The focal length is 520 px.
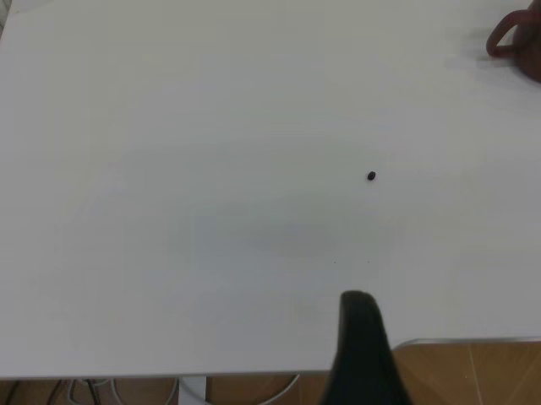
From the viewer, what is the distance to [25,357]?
1.515 ft

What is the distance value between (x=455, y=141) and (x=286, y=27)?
23.7 cm

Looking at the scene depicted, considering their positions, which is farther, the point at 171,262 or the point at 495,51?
the point at 495,51

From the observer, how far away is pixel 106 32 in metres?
0.62

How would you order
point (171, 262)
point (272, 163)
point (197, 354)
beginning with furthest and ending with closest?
point (272, 163) → point (171, 262) → point (197, 354)

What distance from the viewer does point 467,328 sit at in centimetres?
46.2

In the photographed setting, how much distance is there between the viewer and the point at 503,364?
1.07 m

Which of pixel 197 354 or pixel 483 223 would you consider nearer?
pixel 197 354

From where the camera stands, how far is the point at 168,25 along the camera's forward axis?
2.036 feet

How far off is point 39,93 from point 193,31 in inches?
7.42

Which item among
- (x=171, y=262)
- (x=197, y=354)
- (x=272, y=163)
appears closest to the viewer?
(x=197, y=354)

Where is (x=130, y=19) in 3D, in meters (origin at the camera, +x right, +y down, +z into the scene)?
(-0.174, -0.227, 0.626)

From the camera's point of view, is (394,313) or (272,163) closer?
(394,313)

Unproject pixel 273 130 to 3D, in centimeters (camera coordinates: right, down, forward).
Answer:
(-0.3, -8.4, 55.5)

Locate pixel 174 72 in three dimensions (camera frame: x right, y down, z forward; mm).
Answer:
(-116, -156, 591)

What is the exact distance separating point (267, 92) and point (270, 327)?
10.31 inches

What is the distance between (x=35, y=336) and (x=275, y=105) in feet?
1.08

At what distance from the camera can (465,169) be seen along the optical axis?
1.738ft

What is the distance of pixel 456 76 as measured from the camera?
0.58 metres

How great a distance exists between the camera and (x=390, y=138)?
0.55 metres

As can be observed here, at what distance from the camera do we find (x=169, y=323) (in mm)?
471

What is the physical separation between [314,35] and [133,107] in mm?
224

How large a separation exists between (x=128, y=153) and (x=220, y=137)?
0.10 metres
